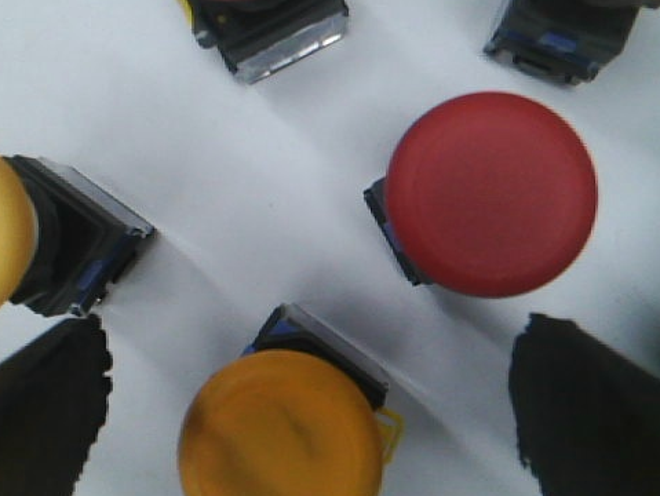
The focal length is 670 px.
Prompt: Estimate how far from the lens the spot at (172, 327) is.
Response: 20.1 cm.

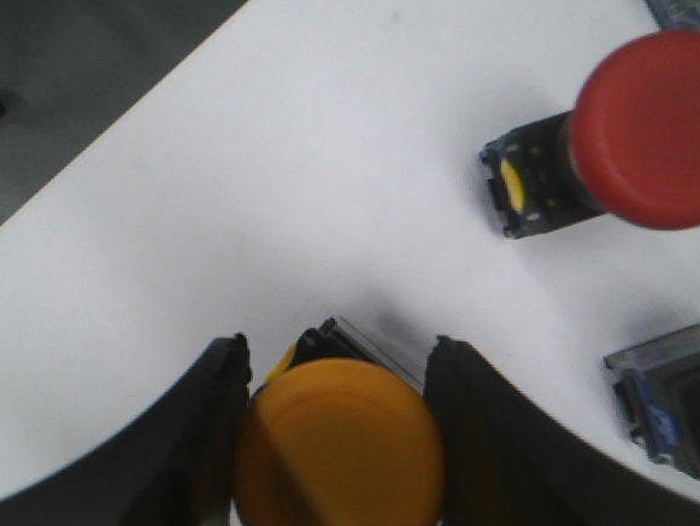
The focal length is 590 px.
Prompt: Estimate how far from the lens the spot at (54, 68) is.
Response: 92.8 cm.

